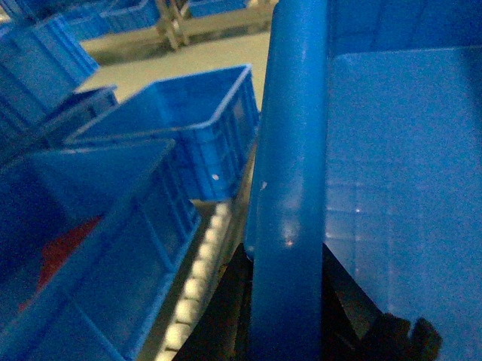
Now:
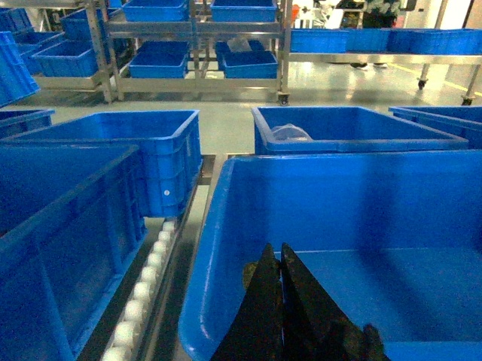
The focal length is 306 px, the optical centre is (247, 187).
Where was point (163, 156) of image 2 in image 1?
[205, 143]
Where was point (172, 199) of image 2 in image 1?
[221, 183]
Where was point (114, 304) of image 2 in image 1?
[172, 297]
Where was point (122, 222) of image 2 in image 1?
[168, 224]
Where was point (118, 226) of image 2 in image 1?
[164, 229]
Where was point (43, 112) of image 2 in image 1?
[106, 91]
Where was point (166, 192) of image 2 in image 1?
[215, 177]
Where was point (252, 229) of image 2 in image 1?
hidden
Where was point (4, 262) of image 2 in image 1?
[35, 324]
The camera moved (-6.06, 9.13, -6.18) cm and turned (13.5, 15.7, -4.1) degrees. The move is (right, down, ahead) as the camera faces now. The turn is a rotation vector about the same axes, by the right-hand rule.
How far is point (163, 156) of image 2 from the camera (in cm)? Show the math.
Match in image 1: (205, 143)
Lens distortion: small
Without the rotation = (205, 143) rotated by (-13.5, -15.7, 4.1) degrees = (115, 209)
Shift in y = 209 - 156 = 53 px
Pixels from centre = 209 - 187 = 22 px
Depth = (focal length · move down - pixels from centre · move ahead) / shift = (306 · 9.13 - 22 · (-6.18)) / 53 = (2793.78 - (-135.96)) / 53 = 2929.74 / 53 = 55.3 cm
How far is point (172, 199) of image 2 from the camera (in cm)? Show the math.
Match in image 1: (221, 183)
Lens distortion: small
Without the rotation = (221, 183) rotated by (-13.5, -15.7, 4.1) degrees = (128, 254)
Shift in y = 254 - 199 = 55 px
Pixels from centre = 254 - 187 = 67 px
Depth = (focal length · move down - pixels from centre · move ahead) / shift = (306 · 9.13 - 67 · (-6.18)) / 55 = (2793.78 - (-414.06)) / 55 = 3207.84 / 55 = 58.3 cm
